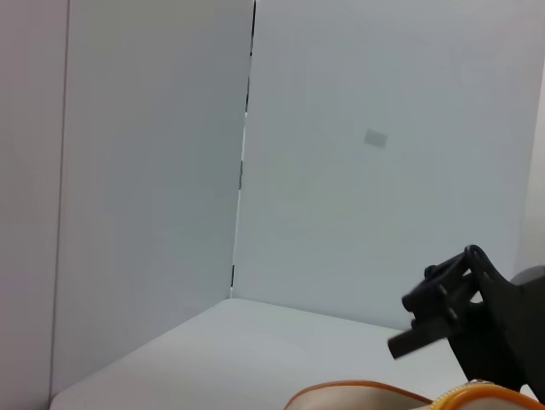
estimated depth of the point at (407, 5): 818 mm
Euclidean the point at (153, 340)–the point at (342, 341): 239 mm
the point at (86, 226) distance from lens: 569 mm
viewer distance to the point at (107, 177): 591 mm
